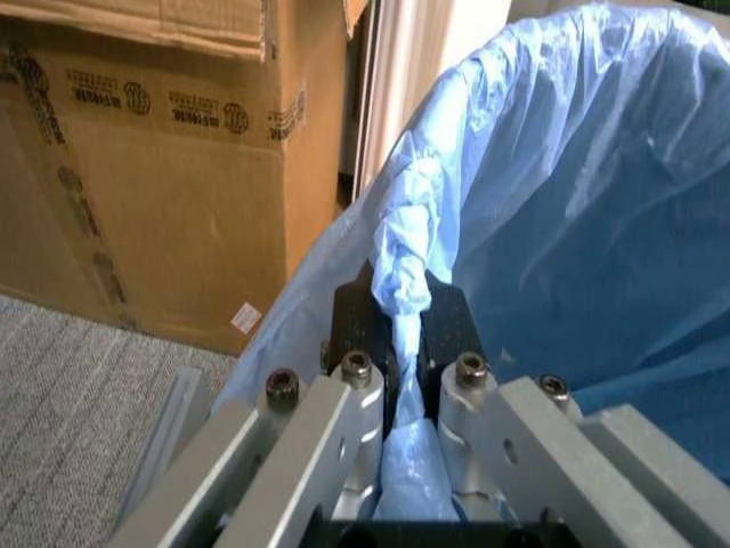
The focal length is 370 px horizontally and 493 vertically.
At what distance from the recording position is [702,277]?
193 millimetres

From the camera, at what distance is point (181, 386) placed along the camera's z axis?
0.445 m

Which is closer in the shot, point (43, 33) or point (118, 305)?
point (43, 33)

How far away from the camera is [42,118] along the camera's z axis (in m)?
0.404

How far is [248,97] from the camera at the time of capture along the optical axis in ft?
1.215

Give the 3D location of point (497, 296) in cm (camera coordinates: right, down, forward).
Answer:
(8.9, 0.9, 24.0)

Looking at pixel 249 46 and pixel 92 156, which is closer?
pixel 249 46

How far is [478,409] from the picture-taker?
83mm

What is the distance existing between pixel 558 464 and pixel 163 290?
0.567 meters

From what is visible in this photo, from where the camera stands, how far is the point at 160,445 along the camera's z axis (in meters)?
0.399

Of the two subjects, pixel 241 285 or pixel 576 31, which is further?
pixel 241 285

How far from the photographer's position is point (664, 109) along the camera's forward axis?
16.5cm

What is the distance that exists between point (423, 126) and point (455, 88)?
0.019 m

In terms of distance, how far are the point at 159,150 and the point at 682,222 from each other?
456 millimetres

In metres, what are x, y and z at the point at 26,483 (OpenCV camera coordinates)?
(-0.422, 0.193, 0.467)

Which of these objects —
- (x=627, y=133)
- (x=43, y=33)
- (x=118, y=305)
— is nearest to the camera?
(x=627, y=133)

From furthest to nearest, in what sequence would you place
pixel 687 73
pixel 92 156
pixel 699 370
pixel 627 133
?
pixel 92 156 > pixel 699 370 > pixel 627 133 > pixel 687 73

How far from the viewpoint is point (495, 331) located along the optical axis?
256 millimetres

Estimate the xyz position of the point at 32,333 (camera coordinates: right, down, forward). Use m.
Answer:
(-0.518, 0.065, 0.580)

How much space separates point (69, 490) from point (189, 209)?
12.20 inches

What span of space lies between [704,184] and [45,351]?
769 millimetres

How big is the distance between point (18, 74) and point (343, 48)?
412mm

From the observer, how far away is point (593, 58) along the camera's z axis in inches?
5.98
